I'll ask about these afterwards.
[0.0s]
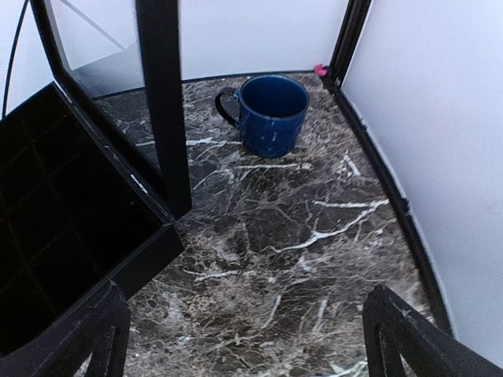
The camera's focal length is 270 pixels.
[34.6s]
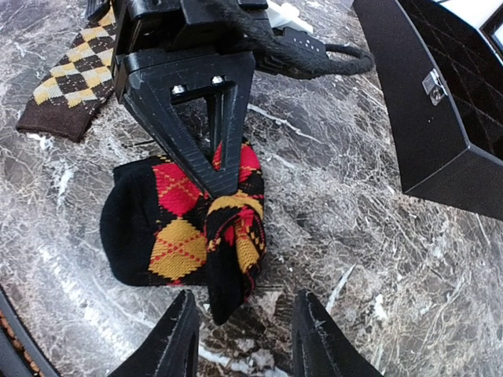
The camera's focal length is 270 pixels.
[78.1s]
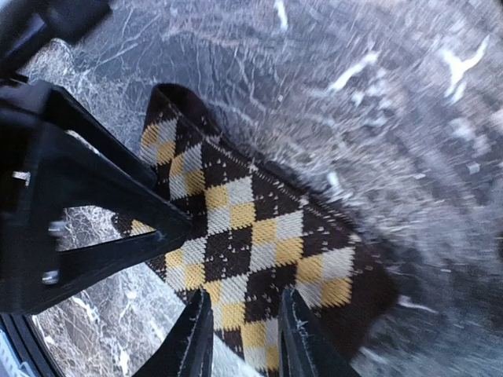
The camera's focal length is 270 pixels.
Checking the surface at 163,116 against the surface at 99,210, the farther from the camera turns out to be the surface at 99,210.
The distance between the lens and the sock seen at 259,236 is 0.12 meters.
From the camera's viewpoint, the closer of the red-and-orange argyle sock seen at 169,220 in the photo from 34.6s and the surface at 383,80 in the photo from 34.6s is the red-and-orange argyle sock seen at 169,220 in the photo from 34.6s.
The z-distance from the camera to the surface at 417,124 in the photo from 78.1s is 0.12 meters.
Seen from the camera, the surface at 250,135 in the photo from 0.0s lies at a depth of 0.35 meters.
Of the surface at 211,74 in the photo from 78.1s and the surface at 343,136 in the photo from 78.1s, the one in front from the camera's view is the surface at 343,136 in the photo from 78.1s.
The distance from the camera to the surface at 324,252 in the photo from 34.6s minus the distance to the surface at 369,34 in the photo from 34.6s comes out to -0.12 meters.
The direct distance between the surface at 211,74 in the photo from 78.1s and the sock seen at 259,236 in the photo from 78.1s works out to 0.11 meters.
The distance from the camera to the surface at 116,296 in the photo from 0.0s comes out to 0.08 meters.
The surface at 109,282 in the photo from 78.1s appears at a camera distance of 0.16 meters.
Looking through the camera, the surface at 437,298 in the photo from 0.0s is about 0.28 meters away.
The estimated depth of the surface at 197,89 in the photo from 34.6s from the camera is 0.12 meters.
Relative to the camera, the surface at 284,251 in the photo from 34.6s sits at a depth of 0.16 meters.
